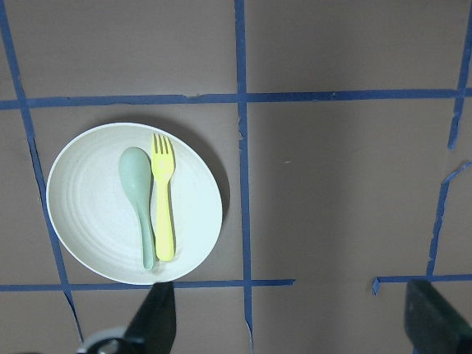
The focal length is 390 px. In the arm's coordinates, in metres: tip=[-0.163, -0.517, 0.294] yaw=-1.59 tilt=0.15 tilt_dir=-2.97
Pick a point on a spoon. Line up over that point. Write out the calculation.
Spoon: at (135, 168)
Where the gripper would land: (269, 140)
Error right in the image ≈ -0.153 m
Error up in the image ≈ -0.026 m
Image right, in the arm's axes = (cos(yaw), sin(yaw)) = (cos(-1.59), sin(-1.59)) = (-0.019, -1.000)
Image up, in the arm's axes = (-sin(yaw), cos(yaw)) = (1.000, -0.019)
Move = error right × image right + error up × image up = -0.153 × (-0.019, -1.000) + (-0.026) × (1.000, -0.019) = (-0.023, 0.153) m
Goal = tip + move = (-0.163, -0.517) + (-0.023, 0.153) = (-0.186, -0.364) m
Length of the move = √((-0.023)² + 0.153²) = 0.155 m
Lined up before the move (within 0.02 m)? 0.155 ≥ 0.02, so no
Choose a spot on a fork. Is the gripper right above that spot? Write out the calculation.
Fork: at (162, 156)
Where the gripper would land: (269, 140)
Error right in the image ≈ -0.119 m
Error up in the image ≈ -0.011 m
Image right, in the arm's axes = (cos(yaw), sin(yaw)) = (cos(-1.59), sin(-1.59)) = (-0.019, -1.000)
Image up, in the arm's axes = (-sin(yaw), cos(yaw)) = (1.000, -0.019)
Move = error right × image right + error up × image up = -0.119 × (-0.019, -1.000) + (-0.011) × (1.000, -0.019) = (-0.009, 0.119) m
Goal = tip + move = (-0.163, -0.517) + (-0.009, 0.119) = (-0.172, -0.398) m
Length of the move = √((-0.009)² + 0.119²) = 0.119 m
Lined up (within 0.02 m)? 0.119 ≥ 0.02, so no
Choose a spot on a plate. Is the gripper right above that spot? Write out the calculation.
Plate: at (93, 217)
Where the gripper would land: (269, 140)
Error right in the image ≈ -0.215 m
Error up in the image ≈ -0.089 m
Image right, in the arm's axes = (cos(yaw), sin(yaw)) = (cos(-1.59), sin(-1.59)) = (-0.019, -1.000)
Image up, in the arm's axes = (-sin(yaw), cos(yaw)) = (1.000, -0.019)
Move = error right × image right + error up × image up = -0.215 × (-0.019, -1.000) + (-0.089) × (1.000, -0.019) = (-0.085, 0.217) m
Goal = tip + move = (-0.163, -0.517) + (-0.085, 0.217) = (-0.248, -0.300) m
Length of the move = √((-0.085)² + 0.217²) = 0.233 m
Lined up (within 0.02 m)? 0.233 ≥ 0.02, so no
